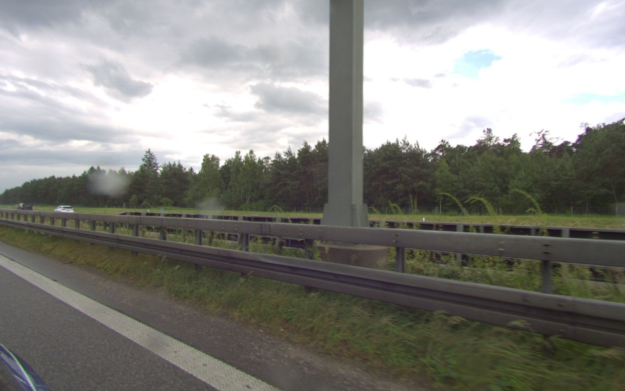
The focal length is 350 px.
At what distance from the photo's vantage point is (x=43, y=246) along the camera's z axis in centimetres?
1076

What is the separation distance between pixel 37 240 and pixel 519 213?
4802cm

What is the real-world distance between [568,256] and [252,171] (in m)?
76.7

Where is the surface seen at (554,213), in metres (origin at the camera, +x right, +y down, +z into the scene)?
(3.25, 0.24, 4.84)

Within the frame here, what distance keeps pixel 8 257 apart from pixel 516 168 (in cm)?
5696

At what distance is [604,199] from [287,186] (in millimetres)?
49179

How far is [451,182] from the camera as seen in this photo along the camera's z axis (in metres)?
49.2

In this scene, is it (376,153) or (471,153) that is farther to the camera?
(471,153)

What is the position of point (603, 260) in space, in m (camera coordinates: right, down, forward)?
(2.15, 0.47, 2.68)

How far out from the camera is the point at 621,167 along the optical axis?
37.7 metres

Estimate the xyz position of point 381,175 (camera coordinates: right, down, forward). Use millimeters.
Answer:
(10674, -2980, 55257)

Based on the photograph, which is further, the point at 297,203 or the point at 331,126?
the point at 297,203

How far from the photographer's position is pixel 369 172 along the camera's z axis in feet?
178

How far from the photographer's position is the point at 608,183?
41.5 meters

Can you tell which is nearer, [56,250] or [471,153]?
[56,250]

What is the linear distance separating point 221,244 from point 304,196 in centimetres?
5836

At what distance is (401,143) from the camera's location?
174 ft

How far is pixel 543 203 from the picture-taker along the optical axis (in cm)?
494

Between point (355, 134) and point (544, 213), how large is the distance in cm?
280

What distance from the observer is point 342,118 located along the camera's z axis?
556cm

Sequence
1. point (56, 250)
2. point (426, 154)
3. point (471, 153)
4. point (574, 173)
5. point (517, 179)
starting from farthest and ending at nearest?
point (471, 153) > point (426, 154) > point (517, 179) > point (574, 173) > point (56, 250)

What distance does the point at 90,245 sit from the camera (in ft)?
31.8

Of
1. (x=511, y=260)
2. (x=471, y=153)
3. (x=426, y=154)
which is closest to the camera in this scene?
(x=511, y=260)
